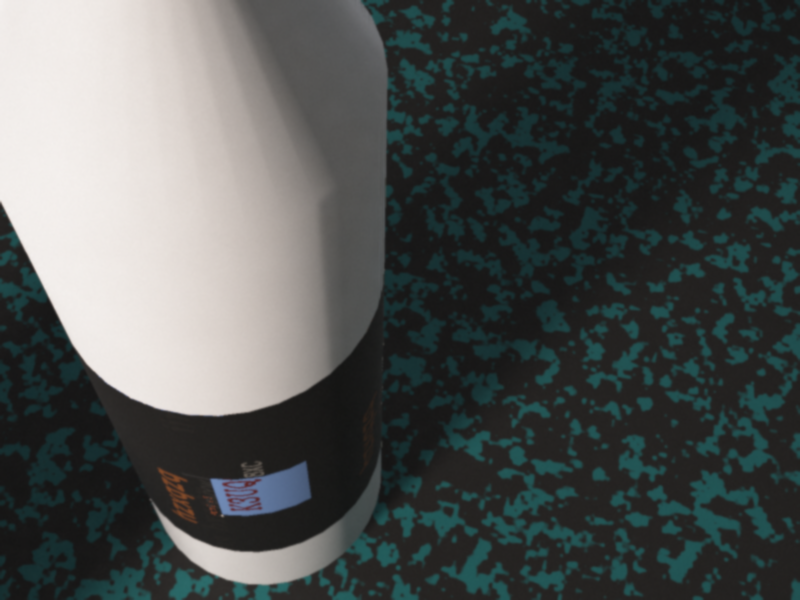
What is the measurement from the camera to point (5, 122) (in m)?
0.218

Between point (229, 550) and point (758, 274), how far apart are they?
0.840 feet

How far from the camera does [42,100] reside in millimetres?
208

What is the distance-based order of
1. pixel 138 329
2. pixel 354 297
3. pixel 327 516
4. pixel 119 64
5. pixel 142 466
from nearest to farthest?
1. pixel 119 64
2. pixel 138 329
3. pixel 354 297
4. pixel 142 466
5. pixel 327 516

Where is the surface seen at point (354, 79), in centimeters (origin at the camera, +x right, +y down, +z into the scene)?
(-0.9, -4.4, 22.8)

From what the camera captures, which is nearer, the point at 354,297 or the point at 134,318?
the point at 134,318

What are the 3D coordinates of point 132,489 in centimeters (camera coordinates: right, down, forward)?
(-10.3, 7.3, 43.8)

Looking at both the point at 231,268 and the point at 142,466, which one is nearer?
the point at 231,268

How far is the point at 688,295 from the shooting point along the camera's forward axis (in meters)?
0.486

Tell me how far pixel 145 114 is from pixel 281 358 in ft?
0.271

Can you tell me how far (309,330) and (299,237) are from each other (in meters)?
0.040

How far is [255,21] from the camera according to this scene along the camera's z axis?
20.3 cm

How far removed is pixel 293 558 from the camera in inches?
15.77

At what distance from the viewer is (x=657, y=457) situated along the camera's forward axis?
449 millimetres

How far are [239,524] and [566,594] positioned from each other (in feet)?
0.438

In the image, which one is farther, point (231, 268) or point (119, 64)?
point (231, 268)

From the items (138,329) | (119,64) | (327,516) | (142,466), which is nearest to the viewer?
(119,64)

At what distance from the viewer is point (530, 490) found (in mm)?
442

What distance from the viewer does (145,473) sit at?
1.158ft

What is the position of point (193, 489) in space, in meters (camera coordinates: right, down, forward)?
(-0.061, 0.056, 0.338)

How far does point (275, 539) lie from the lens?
37.7cm

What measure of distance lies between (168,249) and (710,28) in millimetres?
415

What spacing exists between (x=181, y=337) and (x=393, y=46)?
0.332m
